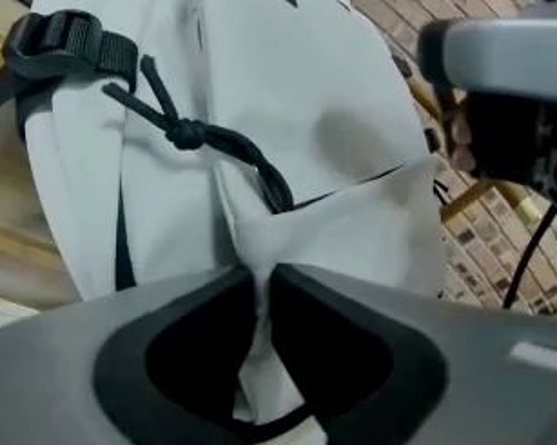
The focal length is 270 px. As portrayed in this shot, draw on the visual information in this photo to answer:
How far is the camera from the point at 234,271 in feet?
0.351

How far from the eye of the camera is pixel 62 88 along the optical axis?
7.9 centimetres

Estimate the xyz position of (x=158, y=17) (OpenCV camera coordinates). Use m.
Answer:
(-0.061, -0.100, 0.104)

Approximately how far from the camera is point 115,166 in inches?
3.42

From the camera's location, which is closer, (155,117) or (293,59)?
(155,117)

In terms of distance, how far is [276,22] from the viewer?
130 millimetres

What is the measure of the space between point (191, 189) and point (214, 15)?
8.8 cm

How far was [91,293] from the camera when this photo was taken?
10.6 centimetres

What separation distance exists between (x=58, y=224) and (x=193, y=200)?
54 millimetres

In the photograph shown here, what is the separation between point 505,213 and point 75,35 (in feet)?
3.111

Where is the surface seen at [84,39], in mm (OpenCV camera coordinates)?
(-74, -64, 72)

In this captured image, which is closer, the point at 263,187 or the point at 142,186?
the point at 142,186

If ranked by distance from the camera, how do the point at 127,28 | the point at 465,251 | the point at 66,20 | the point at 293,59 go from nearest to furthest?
the point at 66,20, the point at 127,28, the point at 293,59, the point at 465,251

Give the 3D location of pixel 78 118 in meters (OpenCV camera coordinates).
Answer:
(-0.075, -0.034, 0.082)

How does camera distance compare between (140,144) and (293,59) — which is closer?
(140,144)

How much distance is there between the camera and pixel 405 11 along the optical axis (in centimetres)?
54.0

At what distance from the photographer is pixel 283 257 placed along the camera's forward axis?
12.2cm

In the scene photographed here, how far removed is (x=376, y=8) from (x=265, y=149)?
738mm

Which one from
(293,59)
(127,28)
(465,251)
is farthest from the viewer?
(465,251)

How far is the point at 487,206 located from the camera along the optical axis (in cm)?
69.4

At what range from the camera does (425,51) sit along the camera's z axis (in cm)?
7.3

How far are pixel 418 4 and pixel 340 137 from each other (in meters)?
0.700
